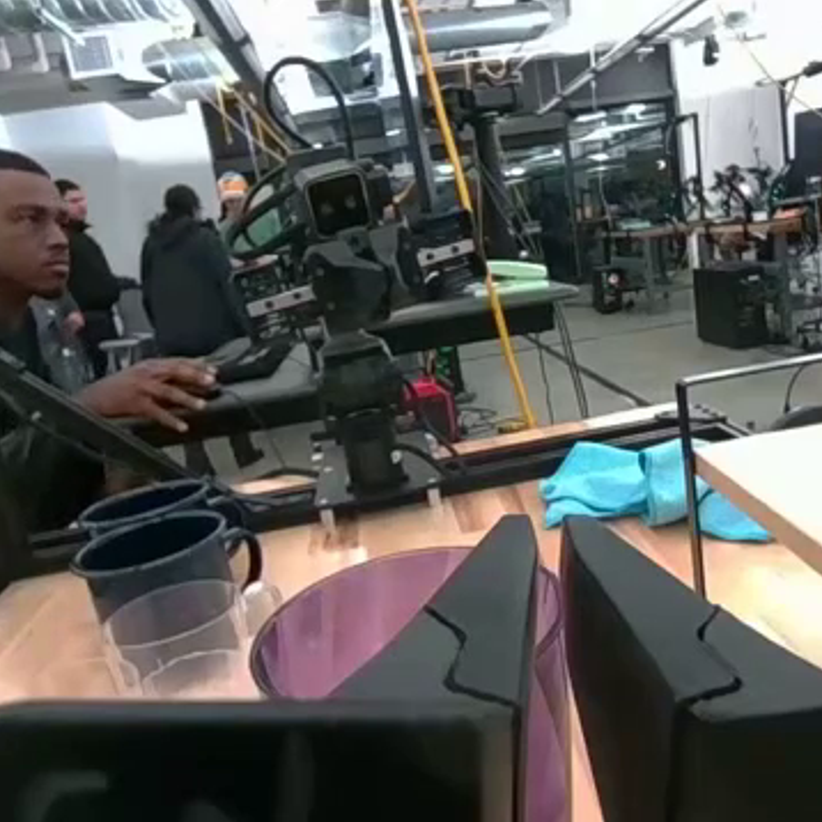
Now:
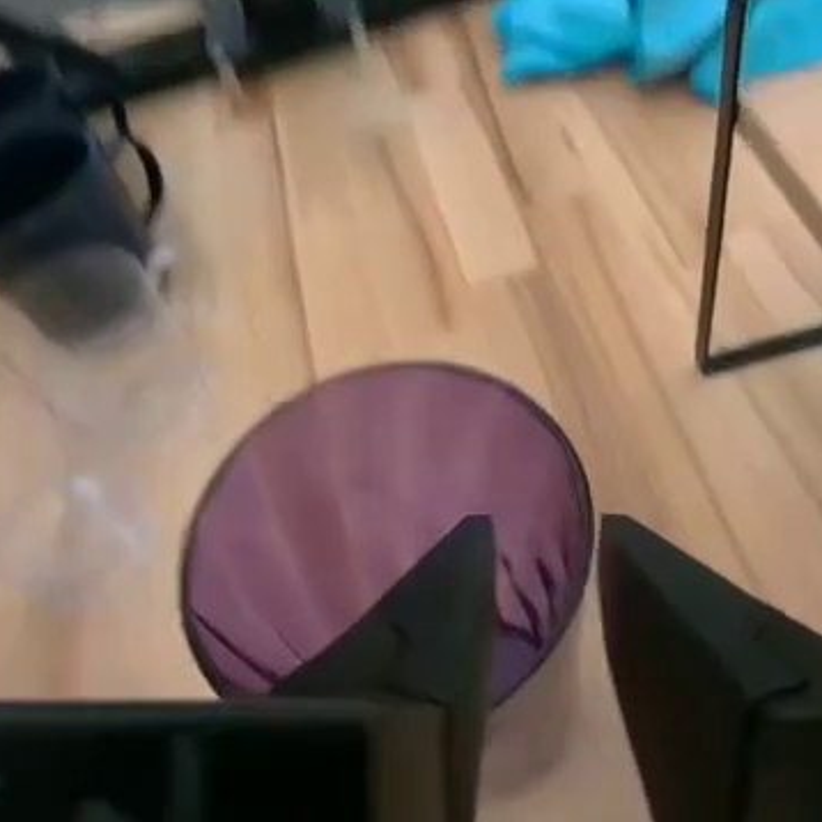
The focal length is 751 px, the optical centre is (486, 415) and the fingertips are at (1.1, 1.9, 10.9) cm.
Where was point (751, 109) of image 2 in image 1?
[702, 457]
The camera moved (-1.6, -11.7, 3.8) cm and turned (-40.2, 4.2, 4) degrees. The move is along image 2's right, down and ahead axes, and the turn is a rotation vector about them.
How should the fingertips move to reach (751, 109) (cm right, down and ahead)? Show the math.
In image 1: (702, 457)
Lens distortion: small
Without the rotation = (702, 457) rotated by (40.2, -4.2, -4) degrees = (669, -164)
Parallax in y = -164 - 109 = -273 px
Pixels from centre = -164 - 415 = -579 px
Depth = (focal length * move down - pixels from centre * move ahead) / parallax = (751 * (-11.7) - (-579) * 3.8) / (-273) = (-8786.7 - (-2200.2)) / (-273) = -6586.5 / (-273) = 24.1 cm
Right of the camera = (x - centre x) * depth / focal length = (751 - 486) * 24.1 / 751 = 8.5 cm
Down from the camera = (y - centre y) * depth / focal length = (109 - 415) * 24.1 / 751 = -9.8 cm
From the fingertips = (right, down, depth) - fingertips = (8.5, -9.8, 24.1) - (1.1, 1.9, 10.9) = (7.4, -11.7, 13.2) cm
Between the fingers? no
